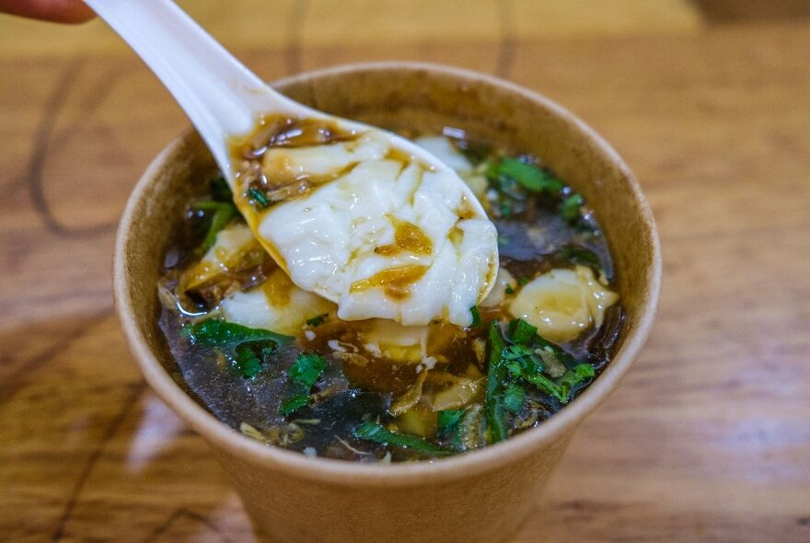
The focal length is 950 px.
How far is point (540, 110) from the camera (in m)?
0.234
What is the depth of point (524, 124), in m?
0.242
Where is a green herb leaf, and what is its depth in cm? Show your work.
Location: (496, 385)
Edge pixels: (495, 320), (496, 442)
Apparent size = sqrt((496 - 495)**2 + (442 - 320)**2) = 122 px
True size ~ 2.6 cm
Depth = focal length * true size / apparent size = 950 * 2.6 / 122 = 20.2 cm
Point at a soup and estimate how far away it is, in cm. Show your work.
Location: (387, 360)
Edge pixels: (173, 352), (615, 297)
Apparent size = sqrt((615 - 173)**2 + (352 - 297)**2) = 445 px
True size ~ 9.8 cm
Depth = focal length * true size / apparent size = 950 * 9.8 / 445 = 20.9 cm
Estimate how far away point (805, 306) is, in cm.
26.4
